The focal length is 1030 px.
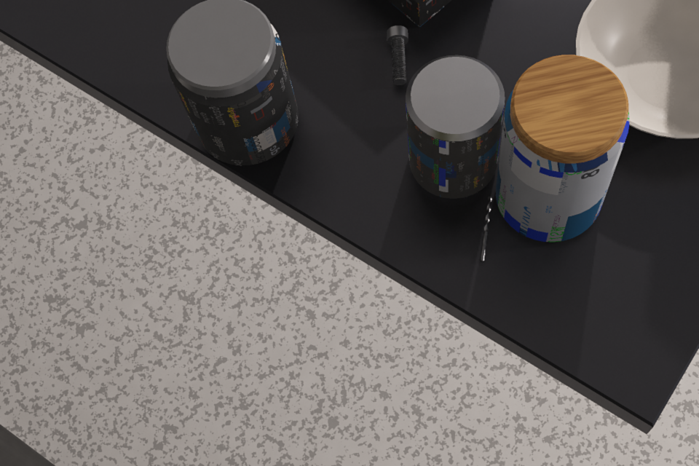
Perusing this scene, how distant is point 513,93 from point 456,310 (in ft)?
0.640

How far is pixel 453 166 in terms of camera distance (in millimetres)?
793

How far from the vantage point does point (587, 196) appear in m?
0.755

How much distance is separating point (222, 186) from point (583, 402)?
2.205 feet

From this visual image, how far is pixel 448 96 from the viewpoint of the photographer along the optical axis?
76.6 cm

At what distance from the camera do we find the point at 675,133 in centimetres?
83.3

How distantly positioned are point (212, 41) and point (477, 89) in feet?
0.666

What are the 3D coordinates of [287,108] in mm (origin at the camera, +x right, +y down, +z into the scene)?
(-51, -102, 841)

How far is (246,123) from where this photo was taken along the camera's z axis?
0.810 metres

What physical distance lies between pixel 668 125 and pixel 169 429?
96.7 centimetres

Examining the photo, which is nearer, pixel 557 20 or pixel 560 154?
pixel 560 154

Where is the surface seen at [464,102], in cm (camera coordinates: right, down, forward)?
(8.5, -9.7, 76.3)

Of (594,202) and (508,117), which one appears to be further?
(594,202)

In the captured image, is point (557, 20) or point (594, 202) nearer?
point (594, 202)

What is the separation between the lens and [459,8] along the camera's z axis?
0.925 m

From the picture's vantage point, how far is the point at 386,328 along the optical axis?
159.1 centimetres

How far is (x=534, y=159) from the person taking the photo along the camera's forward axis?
28.02 inches
